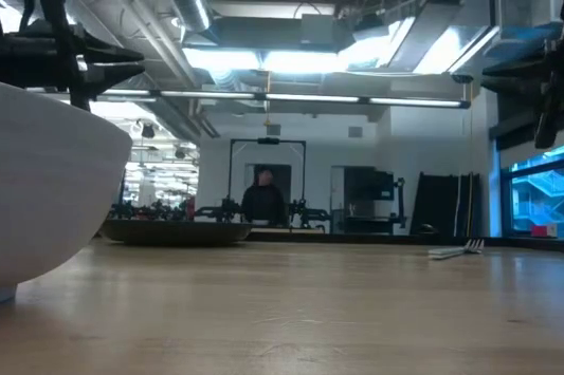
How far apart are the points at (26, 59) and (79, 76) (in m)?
0.059
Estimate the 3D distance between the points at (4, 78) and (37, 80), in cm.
3.0
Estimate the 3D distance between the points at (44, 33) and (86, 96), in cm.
8.1
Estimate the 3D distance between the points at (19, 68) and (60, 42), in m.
0.054
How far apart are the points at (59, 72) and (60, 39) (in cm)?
3.8
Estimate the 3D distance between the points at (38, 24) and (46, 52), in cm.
7.4
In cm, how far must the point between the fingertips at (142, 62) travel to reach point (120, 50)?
3.1
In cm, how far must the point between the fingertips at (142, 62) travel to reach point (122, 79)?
3.7
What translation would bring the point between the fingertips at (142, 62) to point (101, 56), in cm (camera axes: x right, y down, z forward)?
-2.9, 1.0, -4.9
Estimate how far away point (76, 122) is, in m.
0.458
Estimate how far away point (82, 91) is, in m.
0.443
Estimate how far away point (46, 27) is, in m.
0.437
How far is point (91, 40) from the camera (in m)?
0.436
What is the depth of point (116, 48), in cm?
45.1
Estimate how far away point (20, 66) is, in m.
0.391
